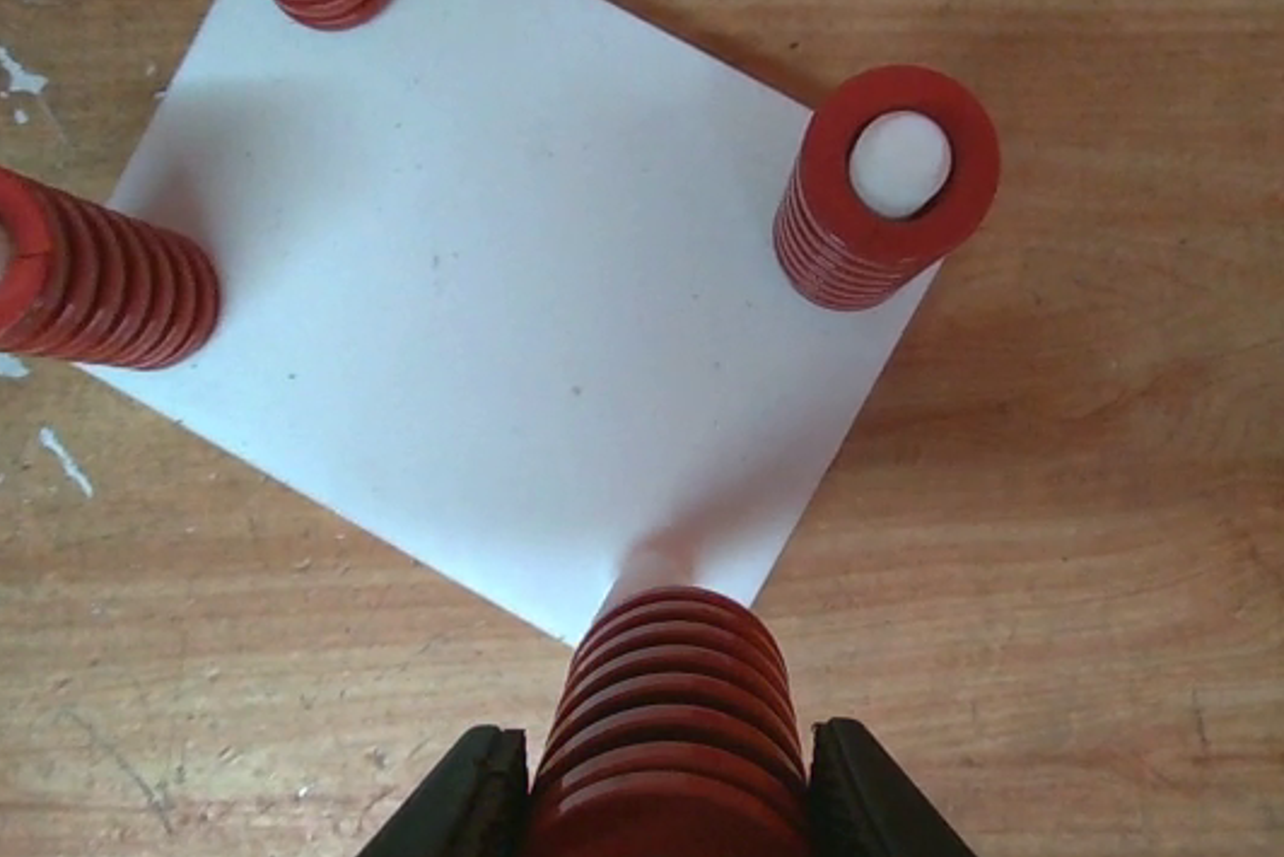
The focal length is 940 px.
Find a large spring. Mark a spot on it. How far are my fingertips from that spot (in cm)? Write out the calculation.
Where the fingertips would meet: pixel (671, 767), depth ≈ 9.6 cm
Large spring: pixel (95, 286), depth ≈ 15.6 cm
Ahead = object depth − fingertip depth = 15.6 − 9.6 = 6.0 cm
Right of the fingertips ≈ -9.6 cm
Down from the fingertips ≈ -6.0 cm
Total distance = √(ahead² + right² + down²) = √(6.0² + (-9.6)² + (-6.0)²) = 12.8 cm
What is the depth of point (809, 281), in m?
0.178
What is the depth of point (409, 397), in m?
0.194
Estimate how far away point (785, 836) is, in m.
0.079
